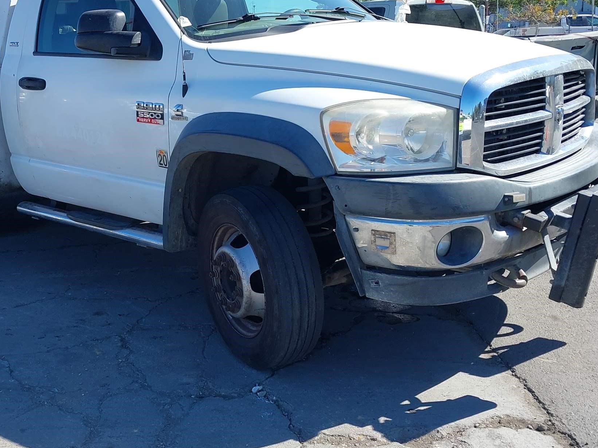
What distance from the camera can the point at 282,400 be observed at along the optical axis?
11.6ft

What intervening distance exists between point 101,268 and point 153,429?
247cm

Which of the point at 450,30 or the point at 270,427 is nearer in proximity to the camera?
the point at 270,427

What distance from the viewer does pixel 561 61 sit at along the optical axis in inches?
147

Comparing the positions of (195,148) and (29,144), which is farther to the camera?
(29,144)

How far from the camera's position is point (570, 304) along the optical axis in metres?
3.29

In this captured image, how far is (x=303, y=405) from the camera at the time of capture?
3.49 meters

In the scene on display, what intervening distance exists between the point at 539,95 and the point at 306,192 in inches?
48.7

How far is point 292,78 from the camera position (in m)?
3.44

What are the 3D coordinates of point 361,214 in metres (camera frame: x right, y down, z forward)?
(0.27, -0.04, 3.15)

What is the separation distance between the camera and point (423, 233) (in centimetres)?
312

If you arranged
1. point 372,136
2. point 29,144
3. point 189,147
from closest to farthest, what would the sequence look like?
point 372,136
point 189,147
point 29,144

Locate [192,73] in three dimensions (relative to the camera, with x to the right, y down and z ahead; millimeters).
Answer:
(-567, -801, 3846)

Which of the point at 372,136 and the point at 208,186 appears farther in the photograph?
the point at 208,186

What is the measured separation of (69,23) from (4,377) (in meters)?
2.35

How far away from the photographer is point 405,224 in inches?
123

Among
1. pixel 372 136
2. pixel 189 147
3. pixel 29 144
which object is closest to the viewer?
pixel 372 136

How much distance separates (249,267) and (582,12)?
1680 inches

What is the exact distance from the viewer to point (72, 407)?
3495mm

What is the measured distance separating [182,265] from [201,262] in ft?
5.52

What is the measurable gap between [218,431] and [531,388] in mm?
1505

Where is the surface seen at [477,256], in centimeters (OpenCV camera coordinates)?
(76, 14, 322)

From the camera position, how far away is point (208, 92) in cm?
373
